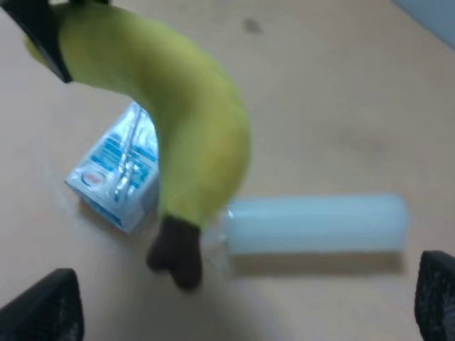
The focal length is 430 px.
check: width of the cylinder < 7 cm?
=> yep
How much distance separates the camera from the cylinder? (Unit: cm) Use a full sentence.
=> The cylinder is at a depth of 35.6 cm.
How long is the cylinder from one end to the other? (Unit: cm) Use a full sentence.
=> The physical length of the cylinder comes to roughly 15.4 cm.
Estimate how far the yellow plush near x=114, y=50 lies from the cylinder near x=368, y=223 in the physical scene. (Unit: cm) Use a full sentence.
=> The cylinder near x=368, y=223 and the yellow plush near x=114, y=50 are 24.2 cm apart.
